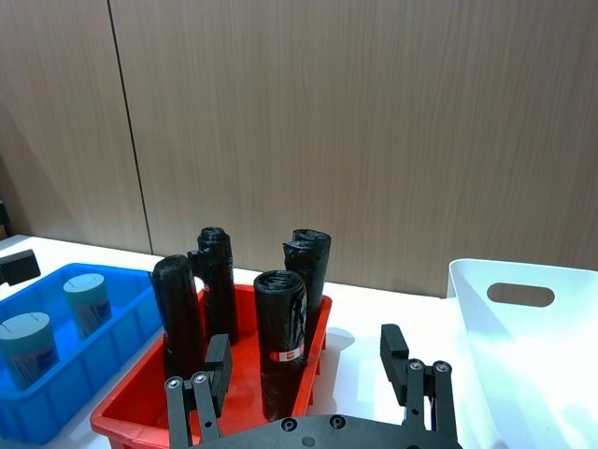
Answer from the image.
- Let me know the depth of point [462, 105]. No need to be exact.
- Around 49 centimeters.
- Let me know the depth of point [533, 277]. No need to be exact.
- Around 46 centimeters.
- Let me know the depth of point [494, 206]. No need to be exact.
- Around 52 centimeters.
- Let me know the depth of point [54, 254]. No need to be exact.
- Around 76 centimeters.
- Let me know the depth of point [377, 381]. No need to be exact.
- Around 44 centimeters.
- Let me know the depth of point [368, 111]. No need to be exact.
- Around 53 centimeters.
